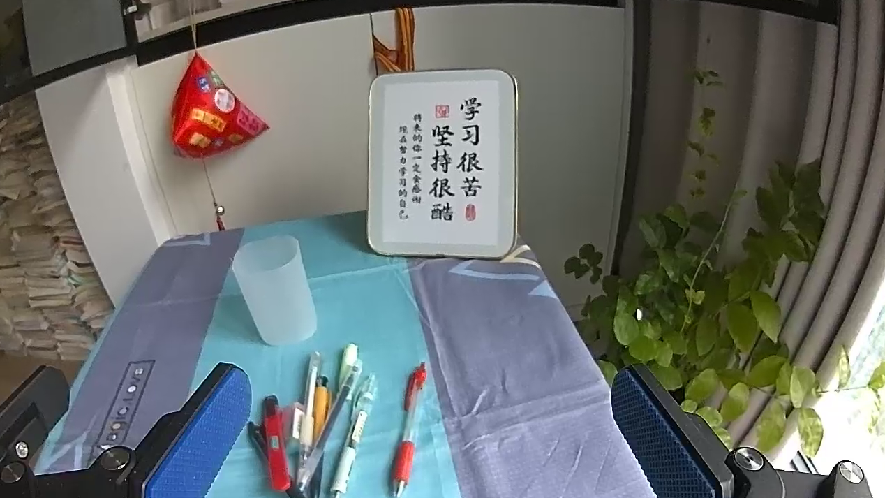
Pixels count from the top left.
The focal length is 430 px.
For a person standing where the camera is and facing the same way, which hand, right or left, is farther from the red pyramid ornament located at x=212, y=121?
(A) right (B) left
(A)
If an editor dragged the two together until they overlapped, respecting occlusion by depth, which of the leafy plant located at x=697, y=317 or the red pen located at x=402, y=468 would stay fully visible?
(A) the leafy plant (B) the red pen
(B)
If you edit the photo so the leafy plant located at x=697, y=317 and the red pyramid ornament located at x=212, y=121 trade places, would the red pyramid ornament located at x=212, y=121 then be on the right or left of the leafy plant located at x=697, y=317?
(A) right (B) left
(A)
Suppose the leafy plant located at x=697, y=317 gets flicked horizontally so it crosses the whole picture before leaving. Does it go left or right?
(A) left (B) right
(A)
